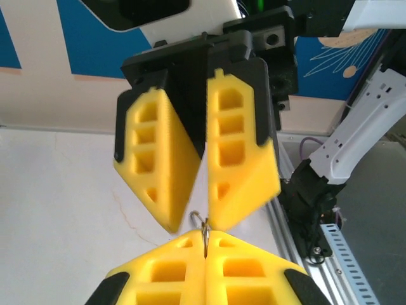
what is distance of the point at x=87, y=31 to the camera
Report lengths in inches. No need to be exact.
22
What's the distance between the point at x=216, y=256 and the point at x=167, y=91? Report lengths in inches. No need to be exact.
3
How much farther from the viewer is the point at x=53, y=233 than the point at x=167, y=91? Report lengths in inches. No need to be exact.
13
Find the distance between the point at x=68, y=279 and the camera. Report lengths in inches. No need to be exact.
16
Which is the more faraway one, the point at x=216, y=256 or the point at x=258, y=182?
point at x=258, y=182
